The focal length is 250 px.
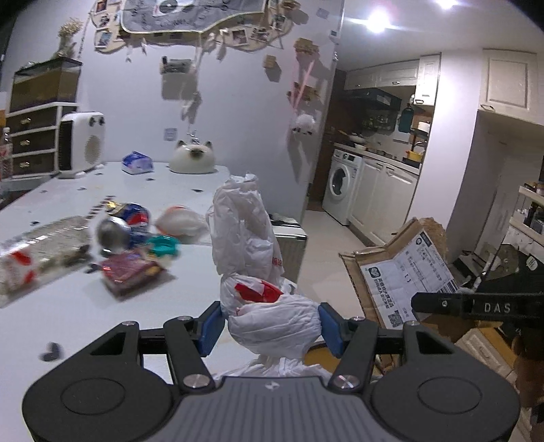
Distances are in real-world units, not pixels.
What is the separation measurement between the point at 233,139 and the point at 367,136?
2.719 meters

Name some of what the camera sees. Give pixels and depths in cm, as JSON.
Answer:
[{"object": "table", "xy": [101, 190], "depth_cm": 60.2}]

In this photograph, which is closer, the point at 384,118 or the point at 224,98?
the point at 224,98

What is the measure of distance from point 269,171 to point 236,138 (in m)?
0.220

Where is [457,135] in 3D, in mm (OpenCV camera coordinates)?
(1292, -794, 1289)

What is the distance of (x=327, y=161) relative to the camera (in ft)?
10.614

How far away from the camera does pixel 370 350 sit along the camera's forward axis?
0.252 feet

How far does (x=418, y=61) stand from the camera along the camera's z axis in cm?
155.9

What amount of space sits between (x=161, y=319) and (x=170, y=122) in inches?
38.15

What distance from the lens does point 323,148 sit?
3170 millimetres

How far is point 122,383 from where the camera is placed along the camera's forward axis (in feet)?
0.171

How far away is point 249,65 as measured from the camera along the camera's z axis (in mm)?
878

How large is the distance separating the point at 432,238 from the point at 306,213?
2.877 meters

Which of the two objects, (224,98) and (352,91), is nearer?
(224,98)

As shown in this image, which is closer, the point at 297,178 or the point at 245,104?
the point at 245,104

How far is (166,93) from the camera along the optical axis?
862 millimetres

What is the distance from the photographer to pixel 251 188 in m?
0.157

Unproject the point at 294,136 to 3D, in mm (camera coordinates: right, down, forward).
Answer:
(105, -513, 1075)
